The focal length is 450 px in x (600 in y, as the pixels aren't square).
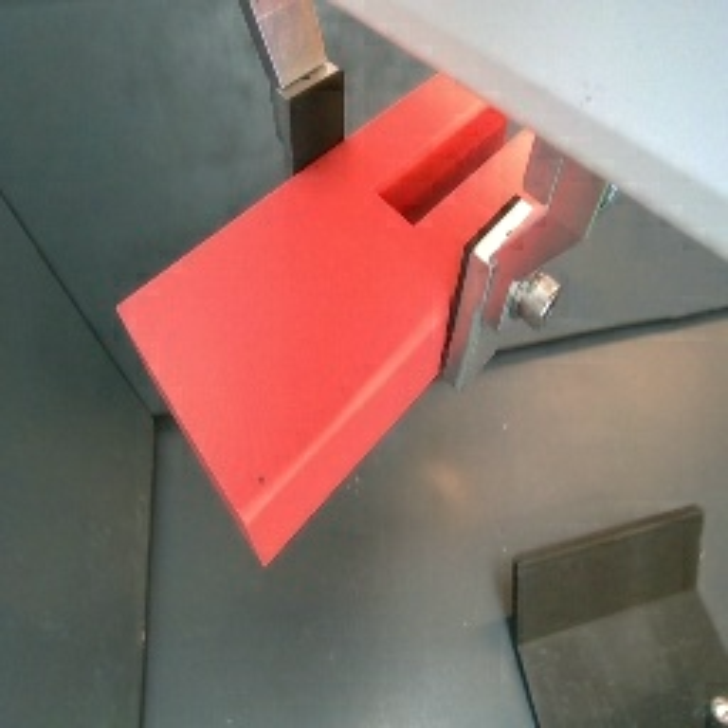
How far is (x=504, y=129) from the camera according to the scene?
0.185m

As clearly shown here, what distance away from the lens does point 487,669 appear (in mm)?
250

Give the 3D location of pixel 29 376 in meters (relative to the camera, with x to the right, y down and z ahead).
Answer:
(-0.176, 0.004, 0.238)

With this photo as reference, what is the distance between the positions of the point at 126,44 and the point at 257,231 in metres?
0.197

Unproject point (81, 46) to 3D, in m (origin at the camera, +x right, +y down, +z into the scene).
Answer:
(-0.160, -0.140, 0.257)

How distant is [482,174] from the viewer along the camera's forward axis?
152 millimetres

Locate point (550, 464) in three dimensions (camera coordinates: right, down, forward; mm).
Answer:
(135, 51, 307)

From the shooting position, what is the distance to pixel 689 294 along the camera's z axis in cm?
36.7

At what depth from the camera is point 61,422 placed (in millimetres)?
244

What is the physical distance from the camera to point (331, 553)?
27.4 cm

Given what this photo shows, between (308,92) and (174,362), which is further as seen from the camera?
(308,92)

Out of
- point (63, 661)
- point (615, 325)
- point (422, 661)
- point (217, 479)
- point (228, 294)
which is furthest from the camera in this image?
point (615, 325)

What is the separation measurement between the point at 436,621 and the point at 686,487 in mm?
194

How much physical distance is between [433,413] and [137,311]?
9.15 inches

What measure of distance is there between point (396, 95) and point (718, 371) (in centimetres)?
30.0

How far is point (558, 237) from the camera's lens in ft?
0.341

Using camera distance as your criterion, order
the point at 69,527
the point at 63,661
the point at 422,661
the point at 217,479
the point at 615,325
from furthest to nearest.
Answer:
the point at 615,325 > the point at 422,661 > the point at 69,527 > the point at 63,661 > the point at 217,479

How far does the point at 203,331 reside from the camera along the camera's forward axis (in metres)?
0.120

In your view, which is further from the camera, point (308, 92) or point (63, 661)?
point (63, 661)

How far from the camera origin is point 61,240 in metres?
0.271

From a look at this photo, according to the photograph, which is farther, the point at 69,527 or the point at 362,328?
the point at 69,527

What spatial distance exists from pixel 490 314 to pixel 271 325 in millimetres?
58

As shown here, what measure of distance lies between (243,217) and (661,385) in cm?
34.1
